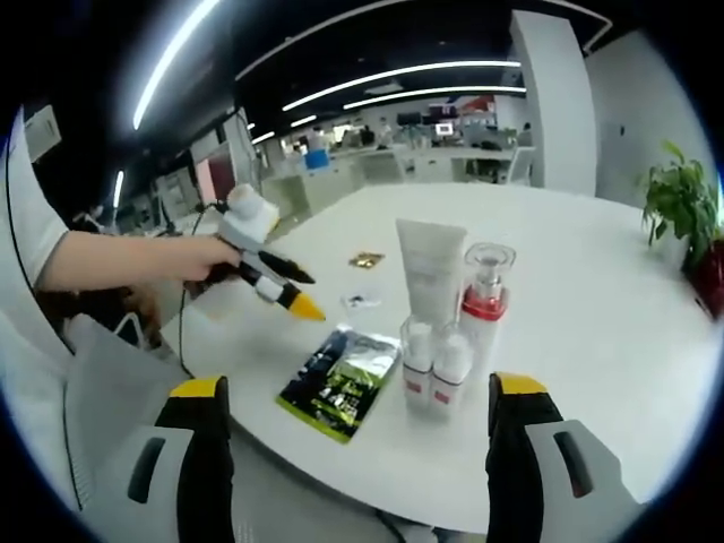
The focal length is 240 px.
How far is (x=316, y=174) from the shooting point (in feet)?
9.119

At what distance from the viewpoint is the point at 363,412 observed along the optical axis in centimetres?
23.8

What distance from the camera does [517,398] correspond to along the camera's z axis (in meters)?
0.068

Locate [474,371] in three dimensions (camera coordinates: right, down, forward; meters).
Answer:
(0.117, 0.099, 0.205)

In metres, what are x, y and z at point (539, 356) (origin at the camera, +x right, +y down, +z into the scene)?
(0.236, 0.110, 0.232)

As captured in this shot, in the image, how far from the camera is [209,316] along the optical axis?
0.477m

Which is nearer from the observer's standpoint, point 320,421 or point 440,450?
point 440,450

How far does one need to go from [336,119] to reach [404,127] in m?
1.489

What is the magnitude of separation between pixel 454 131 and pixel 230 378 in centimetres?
539.0

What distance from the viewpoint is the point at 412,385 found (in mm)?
203

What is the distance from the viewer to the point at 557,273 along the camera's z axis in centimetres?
35.2

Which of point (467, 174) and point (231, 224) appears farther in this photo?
point (467, 174)

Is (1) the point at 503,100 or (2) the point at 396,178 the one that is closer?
(2) the point at 396,178

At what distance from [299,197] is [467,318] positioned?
3.649m

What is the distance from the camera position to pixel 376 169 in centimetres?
207.1

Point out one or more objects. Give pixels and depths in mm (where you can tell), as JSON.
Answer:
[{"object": "clear pump bottle", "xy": [484, 294]}, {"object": "green-black sachet pack", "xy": [339, 379], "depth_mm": 285}, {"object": "upright white tube", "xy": [430, 266], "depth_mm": 188}]

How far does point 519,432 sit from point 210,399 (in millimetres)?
115

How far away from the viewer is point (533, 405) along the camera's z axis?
2.39 inches
